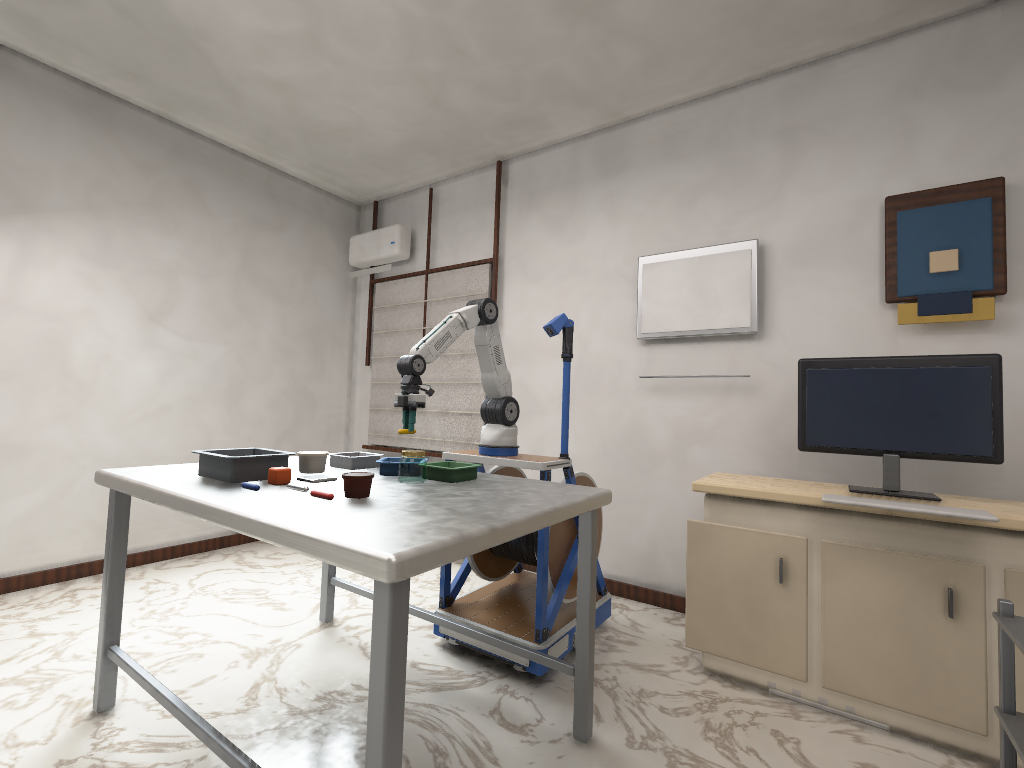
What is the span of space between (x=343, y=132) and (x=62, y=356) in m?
2.091

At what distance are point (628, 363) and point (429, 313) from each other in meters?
1.620

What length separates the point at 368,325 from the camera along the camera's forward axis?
13.173ft

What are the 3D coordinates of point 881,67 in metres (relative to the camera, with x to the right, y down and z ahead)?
(1.704, -1.460, 2.199)

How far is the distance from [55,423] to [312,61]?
7.850ft

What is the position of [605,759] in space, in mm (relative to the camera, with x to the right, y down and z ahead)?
(278, 1116, 1418)

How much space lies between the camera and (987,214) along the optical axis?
6.278 ft

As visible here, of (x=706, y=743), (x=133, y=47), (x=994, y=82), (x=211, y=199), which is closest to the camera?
(x=706, y=743)

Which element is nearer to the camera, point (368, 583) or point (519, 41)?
point (519, 41)

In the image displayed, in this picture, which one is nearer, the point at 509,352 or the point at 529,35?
the point at 529,35

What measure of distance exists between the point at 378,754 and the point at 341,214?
410.3 cm

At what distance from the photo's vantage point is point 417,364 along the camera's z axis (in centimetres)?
167.9

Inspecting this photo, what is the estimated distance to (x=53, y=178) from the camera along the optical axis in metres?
2.599

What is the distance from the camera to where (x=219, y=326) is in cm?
330.0

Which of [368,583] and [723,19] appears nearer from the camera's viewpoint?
[723,19]

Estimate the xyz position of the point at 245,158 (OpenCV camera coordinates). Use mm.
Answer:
(-1926, -1630, 3446)

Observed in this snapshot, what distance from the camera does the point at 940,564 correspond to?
1538mm

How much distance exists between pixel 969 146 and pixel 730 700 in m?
2.450

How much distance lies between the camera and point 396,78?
2.589 m

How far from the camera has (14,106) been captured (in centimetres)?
247.5

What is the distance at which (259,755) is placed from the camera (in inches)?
54.51

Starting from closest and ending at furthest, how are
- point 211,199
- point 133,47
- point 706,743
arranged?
point 706,743 → point 133,47 → point 211,199

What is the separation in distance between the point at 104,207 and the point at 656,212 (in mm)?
3211
